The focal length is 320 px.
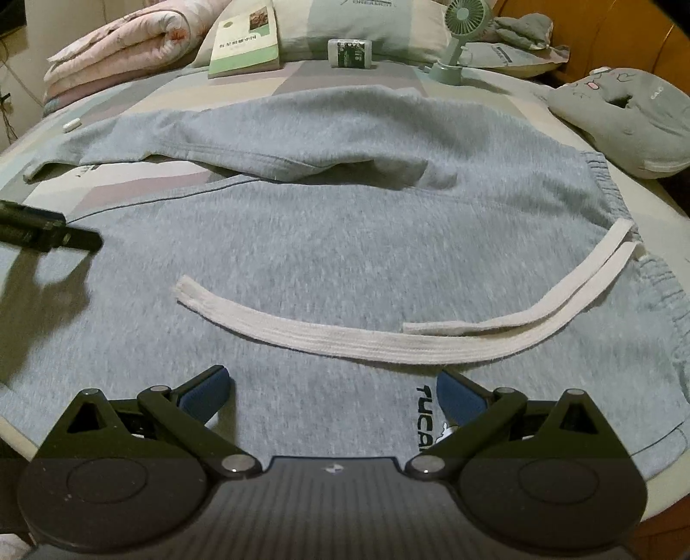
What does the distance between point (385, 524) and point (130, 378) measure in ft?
0.524

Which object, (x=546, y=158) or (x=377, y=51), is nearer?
(x=546, y=158)

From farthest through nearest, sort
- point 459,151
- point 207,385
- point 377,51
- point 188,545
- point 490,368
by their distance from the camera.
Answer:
point 377,51, point 459,151, point 490,368, point 207,385, point 188,545

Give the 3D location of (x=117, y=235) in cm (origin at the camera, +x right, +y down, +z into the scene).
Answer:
(-18.0, -5.0, 21.7)

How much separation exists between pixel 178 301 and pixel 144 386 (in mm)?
56

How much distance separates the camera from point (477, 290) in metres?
0.179

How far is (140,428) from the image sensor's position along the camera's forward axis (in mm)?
77

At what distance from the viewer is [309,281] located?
0.605 ft

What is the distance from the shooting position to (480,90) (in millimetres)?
483

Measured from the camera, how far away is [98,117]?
0.484 m

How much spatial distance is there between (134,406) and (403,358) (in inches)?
4.62

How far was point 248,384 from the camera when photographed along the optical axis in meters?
0.146

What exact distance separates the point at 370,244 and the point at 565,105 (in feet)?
1.818

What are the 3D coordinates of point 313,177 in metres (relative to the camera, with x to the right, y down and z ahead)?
(-0.018, -0.096, 0.245)

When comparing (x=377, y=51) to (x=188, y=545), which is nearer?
(x=188, y=545)

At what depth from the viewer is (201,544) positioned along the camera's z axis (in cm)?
3.4

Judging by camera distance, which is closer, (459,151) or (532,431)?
(532,431)

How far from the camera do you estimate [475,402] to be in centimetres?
9.6

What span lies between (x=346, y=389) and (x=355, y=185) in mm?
161

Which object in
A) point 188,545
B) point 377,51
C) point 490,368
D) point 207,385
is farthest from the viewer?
point 377,51

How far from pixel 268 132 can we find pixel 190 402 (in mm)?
287

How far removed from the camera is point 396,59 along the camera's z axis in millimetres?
569

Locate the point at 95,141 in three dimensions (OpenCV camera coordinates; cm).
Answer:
(-35.6, -23.0, 33.4)
